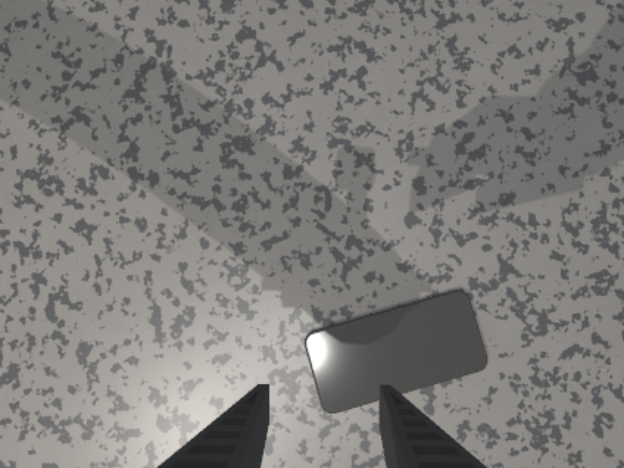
- estimated depth of the surface at <270, 208> (cm): 37.0
- Euclidean the surface at <451, 47>–the phone near <395, 351> (cm): 27.9
- sensor-to-surface at <451, 47> distance (cm): 37.8
- depth of the phone near <395, 351> (cm): 34.6
- lens-to-surface at <409, 103> distance (cm): 37.5
